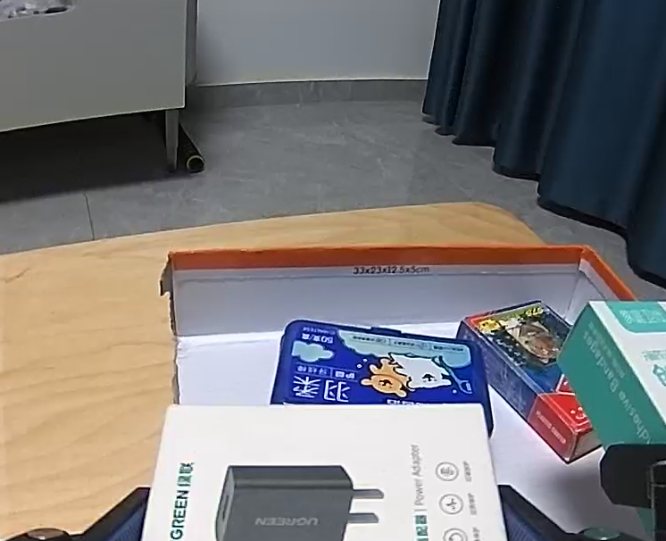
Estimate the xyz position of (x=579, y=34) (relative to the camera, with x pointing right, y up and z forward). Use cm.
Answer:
(51.0, 50.3, 126.4)

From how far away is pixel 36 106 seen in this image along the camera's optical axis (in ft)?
3.582

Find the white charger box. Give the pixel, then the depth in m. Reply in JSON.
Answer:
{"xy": [322, 525], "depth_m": 0.124}

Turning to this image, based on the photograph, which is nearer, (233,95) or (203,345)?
(203,345)

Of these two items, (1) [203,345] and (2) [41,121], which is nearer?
(1) [203,345]

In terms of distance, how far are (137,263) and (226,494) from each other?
27.8 centimetres

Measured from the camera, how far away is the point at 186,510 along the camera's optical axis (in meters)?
0.127

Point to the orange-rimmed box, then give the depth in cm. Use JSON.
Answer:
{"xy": [381, 259], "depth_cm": 33.0}

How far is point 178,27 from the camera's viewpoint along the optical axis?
3.697ft

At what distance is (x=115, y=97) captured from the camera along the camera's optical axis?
115.1 centimetres

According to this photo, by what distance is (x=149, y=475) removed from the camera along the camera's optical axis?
255 millimetres

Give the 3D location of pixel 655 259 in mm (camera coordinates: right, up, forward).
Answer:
(627, 35, 1192)

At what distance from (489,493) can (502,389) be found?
0.187 meters

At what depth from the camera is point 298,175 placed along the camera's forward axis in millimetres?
1428

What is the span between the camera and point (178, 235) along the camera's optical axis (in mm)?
420

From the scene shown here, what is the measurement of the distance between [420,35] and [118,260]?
1.605m

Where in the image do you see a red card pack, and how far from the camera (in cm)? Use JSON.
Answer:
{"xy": [530, 365], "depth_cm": 30.3}

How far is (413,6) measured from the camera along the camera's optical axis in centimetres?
174.2

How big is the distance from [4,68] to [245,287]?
3.149ft

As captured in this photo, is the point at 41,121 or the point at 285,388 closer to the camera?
the point at 285,388

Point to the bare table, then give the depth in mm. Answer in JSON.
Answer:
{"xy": [42, 328], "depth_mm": 329}
